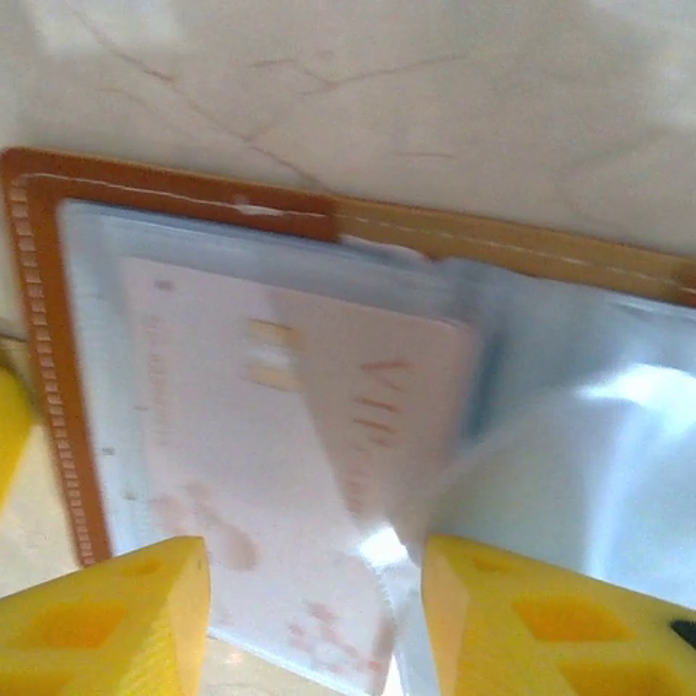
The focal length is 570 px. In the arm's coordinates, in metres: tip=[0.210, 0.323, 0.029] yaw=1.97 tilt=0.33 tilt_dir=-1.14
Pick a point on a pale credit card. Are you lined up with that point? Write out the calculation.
Pale credit card: at (270, 435)
Going straight down, the gripper lands at: (332, 526)
Error right in the image ≈ -0.011 m
Error up in the image ≈ 0.018 m
Image right, in the arm's axes = (cos(yaw), sin(yaw)) = (cos(1.97), sin(1.97)) = (-0.389, 0.921)
Image up, in the arm's axes = (-sin(yaw), cos(yaw)) = (-0.921, -0.389)
Move = error right × image right + error up × image up = -0.011 × (-0.389, 0.921) + 0.018 × (-0.921, -0.389) = (-0.012, -0.017) m
Target = tip + move = (0.210, 0.323) + (-0.012, -0.017) = (0.198, 0.306) m
Length of the move = √((-0.012)² + (-0.017)²) = 0.021 m
Lined up (within 0.02 m)? 0.021 ≥ 0.02, so no
